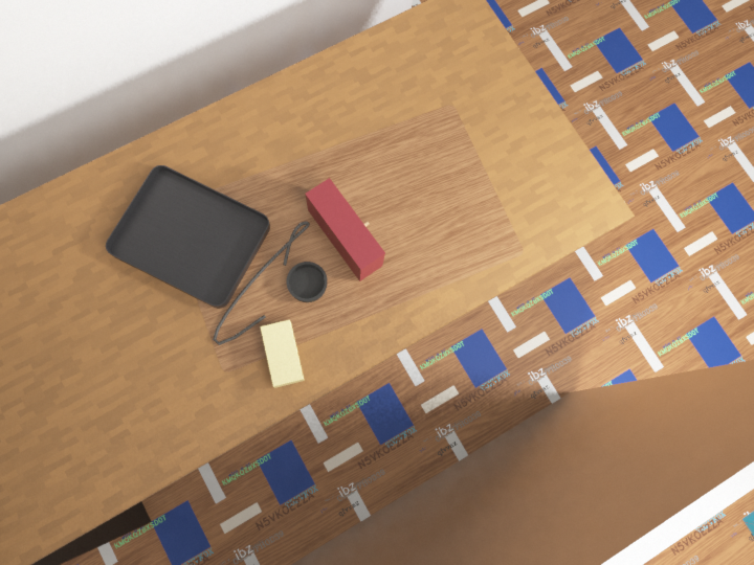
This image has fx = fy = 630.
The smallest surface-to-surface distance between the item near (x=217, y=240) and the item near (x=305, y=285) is 6.7 cm.
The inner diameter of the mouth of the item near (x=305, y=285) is 5.7 cm.
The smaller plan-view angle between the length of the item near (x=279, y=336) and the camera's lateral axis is 76°.
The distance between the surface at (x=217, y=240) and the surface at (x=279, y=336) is 20.1 cm.
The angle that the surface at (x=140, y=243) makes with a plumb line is 90°.
